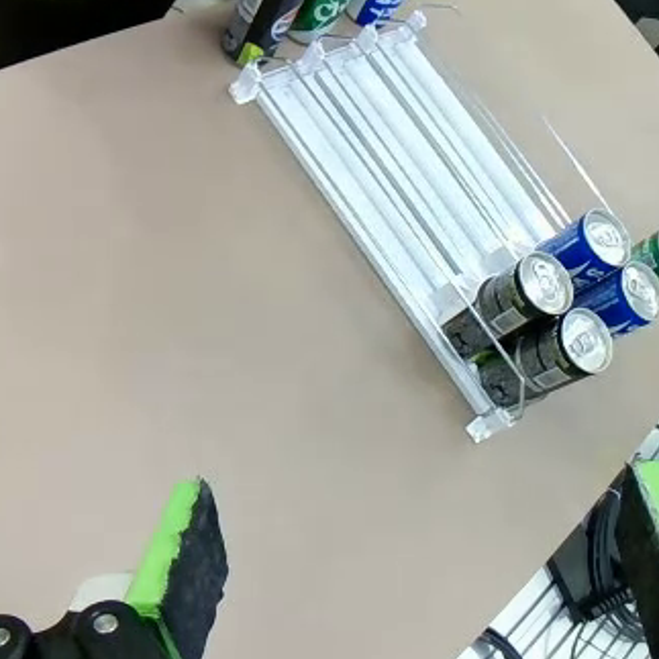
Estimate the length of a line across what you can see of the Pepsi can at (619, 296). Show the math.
Physical size ≈ 4.8 cm
Endpoints: (608, 277), (639, 328)
Size in pixels = √((639 − 608)² + (328 − 277)²) = 60 px
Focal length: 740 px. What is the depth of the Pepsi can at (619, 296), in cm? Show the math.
Depth = focal length × physical size / size in pixels = 740 × 4.8 / 60 = 59.2 cm
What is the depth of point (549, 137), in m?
0.827
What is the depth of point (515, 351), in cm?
58.5
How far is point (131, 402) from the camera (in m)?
0.498
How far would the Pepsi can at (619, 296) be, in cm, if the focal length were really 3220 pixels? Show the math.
Depth = focal length × physical size / size in pixels = 3220 × 4.8 / 60 = 257.6 cm
